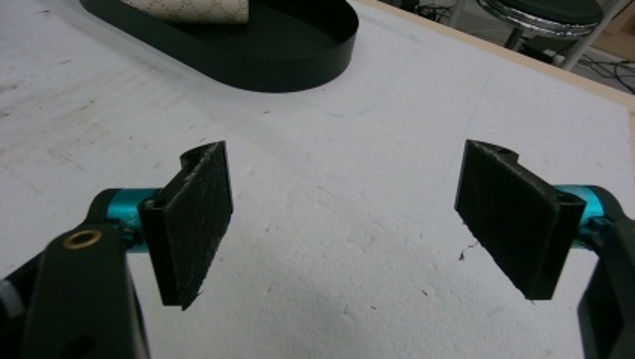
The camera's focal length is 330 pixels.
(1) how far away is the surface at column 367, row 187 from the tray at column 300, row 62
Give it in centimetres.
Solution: 10.6 cm
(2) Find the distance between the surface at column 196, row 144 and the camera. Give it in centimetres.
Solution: 21.3 cm
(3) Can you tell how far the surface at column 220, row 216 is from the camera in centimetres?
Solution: 10.6 cm
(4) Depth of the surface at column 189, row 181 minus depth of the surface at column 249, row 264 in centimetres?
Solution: -8.1 cm
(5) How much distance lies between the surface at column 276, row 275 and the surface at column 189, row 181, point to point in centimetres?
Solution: 9.3 cm
